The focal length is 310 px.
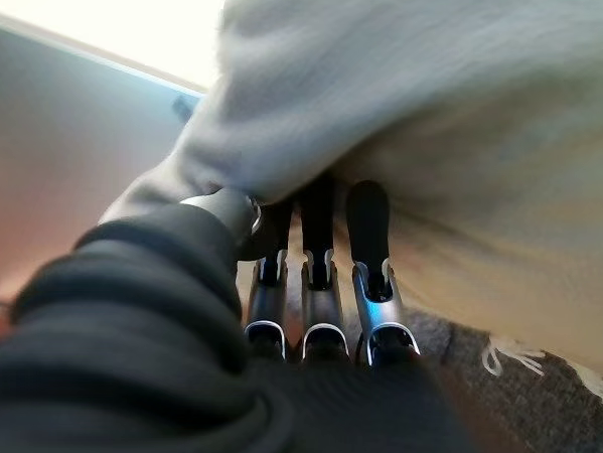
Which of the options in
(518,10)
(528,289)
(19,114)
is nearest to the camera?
(518,10)

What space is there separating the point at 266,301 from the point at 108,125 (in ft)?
3.230

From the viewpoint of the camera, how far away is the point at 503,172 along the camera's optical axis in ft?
0.327

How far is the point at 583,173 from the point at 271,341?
0.101m

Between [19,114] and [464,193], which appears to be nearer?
[464,193]

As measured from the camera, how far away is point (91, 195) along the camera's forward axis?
91.3 cm

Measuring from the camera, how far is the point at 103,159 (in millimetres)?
892

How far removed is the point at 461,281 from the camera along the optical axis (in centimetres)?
12.4

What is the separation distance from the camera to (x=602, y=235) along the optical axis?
3.78 inches

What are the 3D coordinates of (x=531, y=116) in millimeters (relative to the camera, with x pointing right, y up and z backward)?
(62, 30, -89)

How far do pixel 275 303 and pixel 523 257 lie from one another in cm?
8.2

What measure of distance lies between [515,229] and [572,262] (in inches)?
0.68

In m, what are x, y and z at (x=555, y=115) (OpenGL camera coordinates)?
(0.066, 0.030, -0.087)

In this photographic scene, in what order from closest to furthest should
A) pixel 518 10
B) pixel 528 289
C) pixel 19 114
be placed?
pixel 518 10
pixel 528 289
pixel 19 114

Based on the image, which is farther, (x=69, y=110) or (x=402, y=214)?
(x=69, y=110)

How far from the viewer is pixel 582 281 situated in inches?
4.09

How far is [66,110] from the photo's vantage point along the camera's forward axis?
84.2 centimetres

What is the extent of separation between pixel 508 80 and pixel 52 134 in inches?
43.19

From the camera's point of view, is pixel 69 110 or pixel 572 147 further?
pixel 69 110

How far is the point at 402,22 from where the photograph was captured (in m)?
0.088

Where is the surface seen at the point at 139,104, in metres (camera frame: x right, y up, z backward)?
(-0.465, 0.352, -0.869)

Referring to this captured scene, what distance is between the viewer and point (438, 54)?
0.283 feet

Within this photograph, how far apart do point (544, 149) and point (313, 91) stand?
0.067 metres
